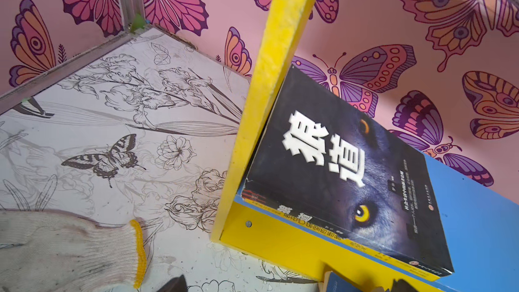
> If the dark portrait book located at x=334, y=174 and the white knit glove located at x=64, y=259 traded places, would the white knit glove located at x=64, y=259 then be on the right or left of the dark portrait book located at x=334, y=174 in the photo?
right
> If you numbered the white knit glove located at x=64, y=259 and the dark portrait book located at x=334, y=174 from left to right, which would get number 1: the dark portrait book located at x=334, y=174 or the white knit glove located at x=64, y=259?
the white knit glove
